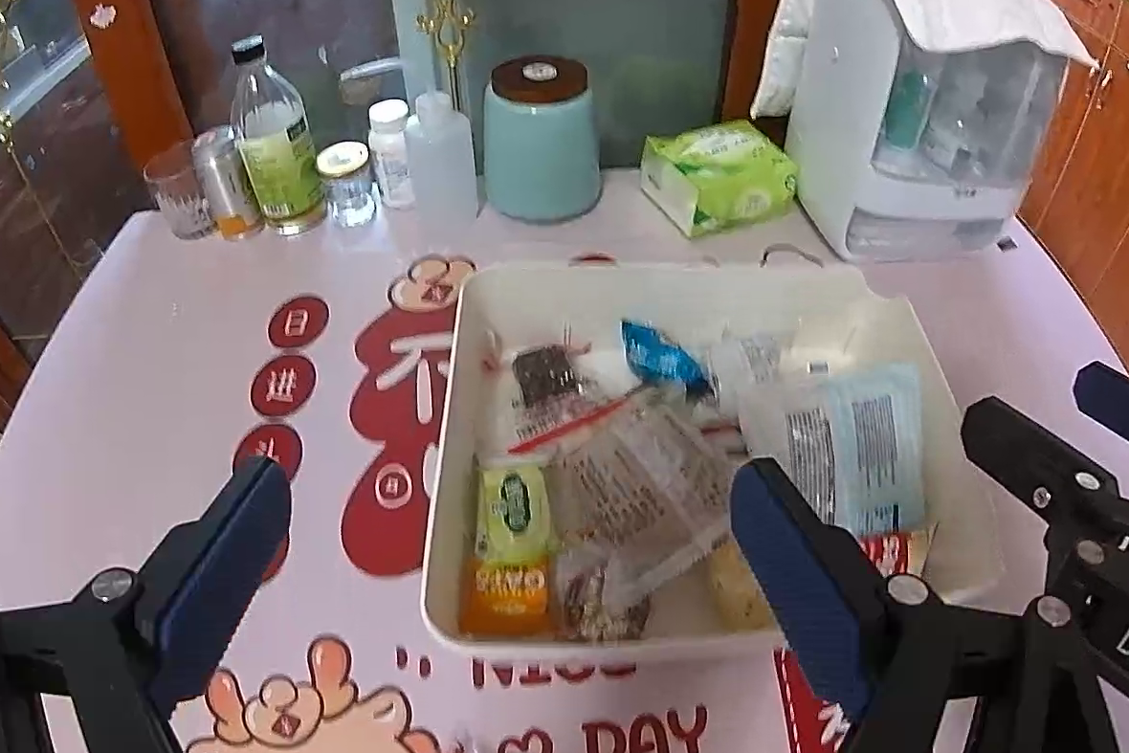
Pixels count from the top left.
[request] To check whether a tray fits between them, you run a ruler from the green tissue pack at pixel (719, 178) toward the teal canister at pixel (543, 140). Which way in the picture does it point, left or right?
[reply] left
[request] If a flash went off at the camera, which object would its light reach first, the light blue packet at pixel (857, 451) or the green tissue pack at pixel (719, 178)?
[reply] the light blue packet
[request] Reading the image from its right edge, does the teal canister at pixel (543, 140) come later than the light blue packet at pixel (857, 451)?
[reply] yes
[request] Sweeping a vertical line from the image's left edge toward its right, would it reach the light blue packet at pixel (857, 451) before the green-and-orange packet at pixel (513, 542)?
[reply] no
[request] If the camera were pointing due south, would the green tissue pack at pixel (719, 178) be west or east of the green-and-orange packet at pixel (513, 542)?
[reply] west
[request] Moving straight at a fixed speed, which of the light blue packet at pixel (857, 451) or the teal canister at pixel (543, 140) would take the camera more seconds to touch?
[reply] the teal canister
